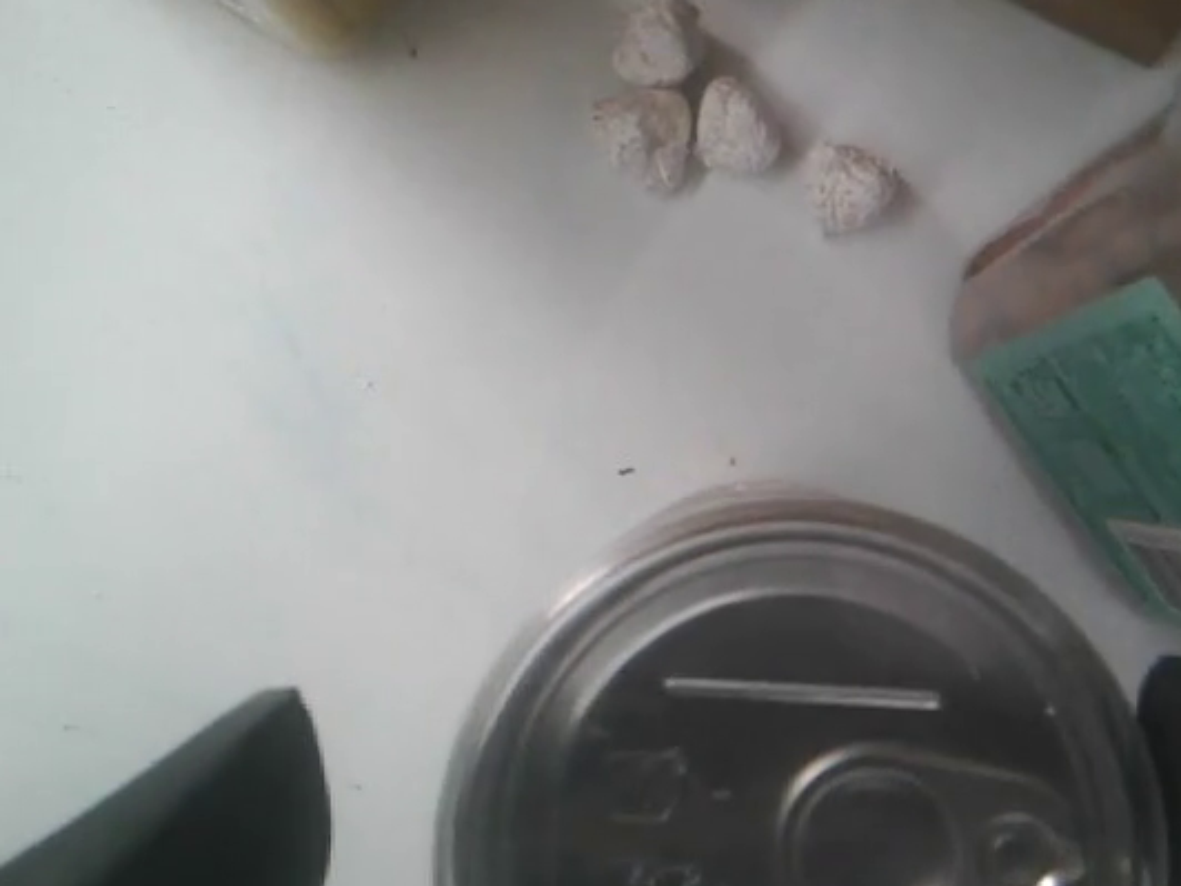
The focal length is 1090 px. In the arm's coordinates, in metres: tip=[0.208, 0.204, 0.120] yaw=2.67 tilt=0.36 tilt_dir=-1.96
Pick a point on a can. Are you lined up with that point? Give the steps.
Can: pixel (802, 822)
Where the gripper would land: (702, 773)
Offset right in the picture ≈ 0.010 m
Offset up in the picture ≈ 0.001 m
Picture right, in the arm's axes = (cos(yaw), sin(yaw)) = (cos(2.67), sin(2.67)) = (-0.891, 0.454)
Picture up, in the arm's axes = (-sin(yaw), cos(yaw)) = (-0.454, -0.891)
Move = offset right · picture right + offset up · picture up = 0.010 · (-0.891, 0.454) + 0.001 · (-0.454, -0.891) = (-0.009, 0.004) m
Target = tip + move = (0.208, 0.204) + (-0.009, 0.004) = (0.199, 0.208) m
Length of the move = √((-0.009)² + 0.004²) = 0.010 m
Lined up (within 0.02 m)? 0.010 < 0.02, so yes
